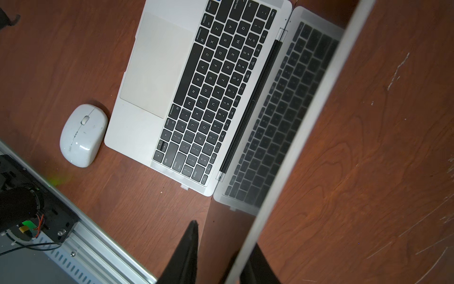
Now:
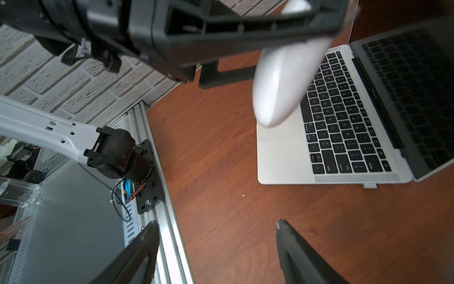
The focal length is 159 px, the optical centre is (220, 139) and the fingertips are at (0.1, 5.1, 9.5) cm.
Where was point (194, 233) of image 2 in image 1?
[129, 237]
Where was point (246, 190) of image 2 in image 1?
[162, 186]
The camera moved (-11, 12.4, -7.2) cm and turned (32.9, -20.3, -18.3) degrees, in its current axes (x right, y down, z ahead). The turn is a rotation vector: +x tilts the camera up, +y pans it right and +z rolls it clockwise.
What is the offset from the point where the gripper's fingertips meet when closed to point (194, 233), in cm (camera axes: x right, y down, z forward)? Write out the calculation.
In image 1: (129, 237)
Lens distortion: small
Corrected for the turn = (129, 237) rotated by (-32.9, 20.3, 18.3) degrees = (108, 347)
Disparity in y = 347 - 233 = 114 px
Pixels from centre = 347 - 139 = 208 px
Depth = (focal length * move down - pixels from centre * move ahead) / disparity = (159 * 12.4 - 208 * (-7.2)) / 114 = (1971.6 - (-1497.6)) / 114 = 3469.2 / 114 = 30.4 cm
Right of the camera ~ -4.9 cm
Down from the camera ~ 16.6 cm
From the fingertips = (right, down, depth) - fingertips = (-4.9, 16.6, 30.4) - (0.1, 5.1, 9.5) = (-5.0, 11.5, 20.9) cm
Would closing now pinch that exact spot? no
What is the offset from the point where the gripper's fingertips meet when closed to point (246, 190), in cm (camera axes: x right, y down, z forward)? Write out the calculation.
In image 1: (162, 186)
Lens distortion: small
Corrected for the turn = (162, 186) rotated by (-32.9, 20.3, 18.3) degrees = (179, 287)
Disparity in y = 287 - 190 = 97 px
Pixels from centre = 287 - 139 = 148 px
Depth = (focal length * move down - pixels from centre * move ahead) / disparity = (159 * 12.4 - 148 * (-7.2)) / 97 = (1971.6 - (-1065.6)) / 97 = 3037.2 / 97 = 31.3 cm
Right of the camera ~ 5.1 cm
Down from the camera ~ 9.3 cm
From the fingertips = (right, down, depth) - fingertips = (5.1, 9.3, 31.3) - (0.1, 5.1, 9.5) = (5.0, 4.2, 21.8) cm
Would closing now pinch that exact spot? no
